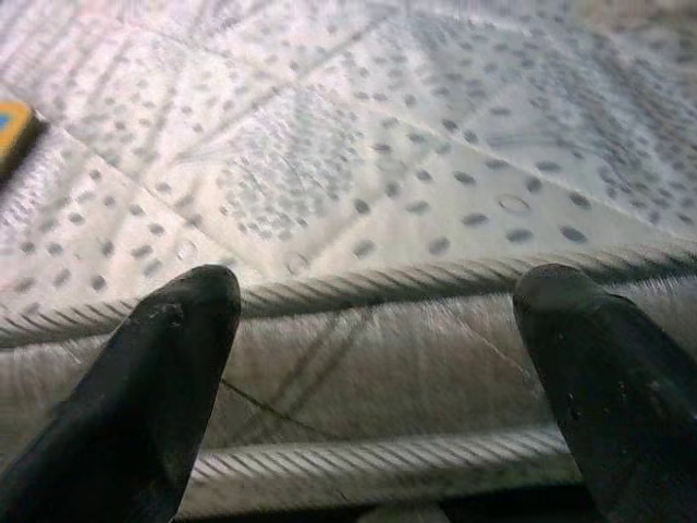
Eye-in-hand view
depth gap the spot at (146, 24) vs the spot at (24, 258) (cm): 13
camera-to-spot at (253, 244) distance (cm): 17
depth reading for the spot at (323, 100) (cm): 22
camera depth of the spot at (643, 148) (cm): 17
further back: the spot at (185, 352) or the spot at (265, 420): spot at (265, 420)
